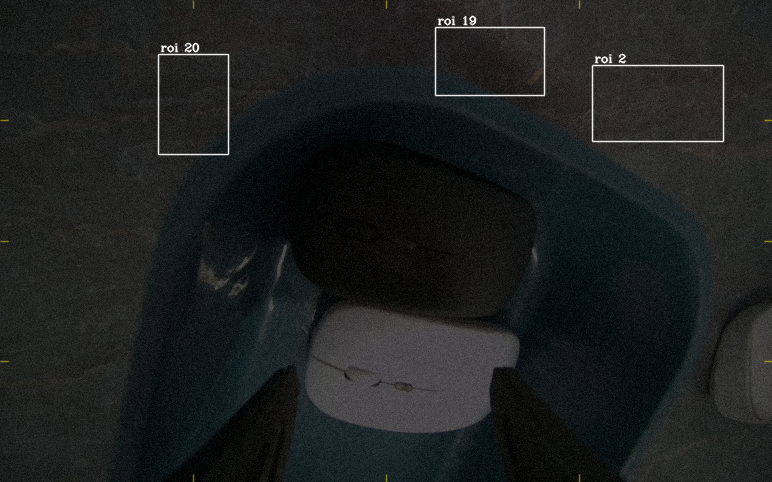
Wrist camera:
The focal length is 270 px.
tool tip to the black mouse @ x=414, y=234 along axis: 0.032 meters
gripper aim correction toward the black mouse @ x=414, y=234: right by 0.010 meters and up by 0.040 meters
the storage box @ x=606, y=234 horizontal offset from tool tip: right by 0.083 meters
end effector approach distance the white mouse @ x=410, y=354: 0.021 meters
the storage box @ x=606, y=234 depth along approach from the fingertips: 0.030 meters
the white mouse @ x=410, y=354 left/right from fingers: right by 0.009 meters
